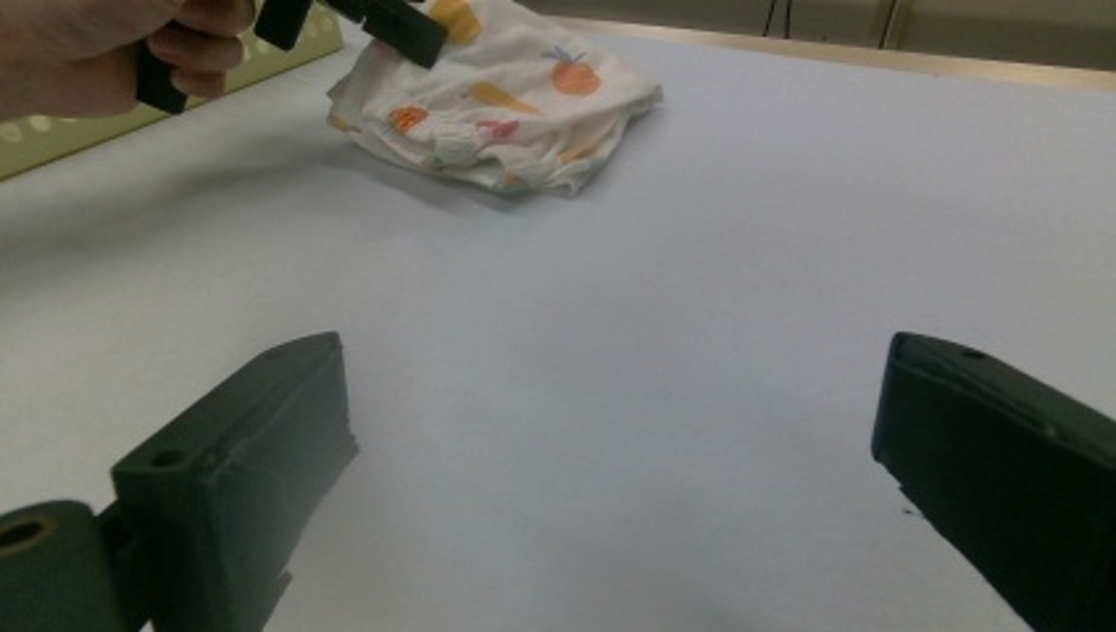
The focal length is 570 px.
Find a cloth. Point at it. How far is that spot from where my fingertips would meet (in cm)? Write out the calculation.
Where the fingertips would meet: pixel (602, 349), depth: about 11.2 cm
Cloth: pixel (509, 98), depth: about 31.5 cm
Ahead = object depth - fingertip depth = 31.5 - 11.2 = 20.3 cm
Right of the fingertips: about -3.5 cm
Down from the fingertips: about -12.6 cm
Straight-line distance = sqrt(ahead^2 + right^2 + down^2) = sqrt(20.3^2 + (-3.5)^2 + (-12.6)^2) = 24.1 cm
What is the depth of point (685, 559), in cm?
14.0
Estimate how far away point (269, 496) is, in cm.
6.5
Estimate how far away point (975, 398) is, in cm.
7.3
